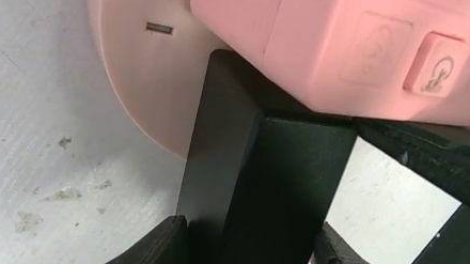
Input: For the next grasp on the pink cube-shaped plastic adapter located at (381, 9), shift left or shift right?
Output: Right, as far as I can tell.
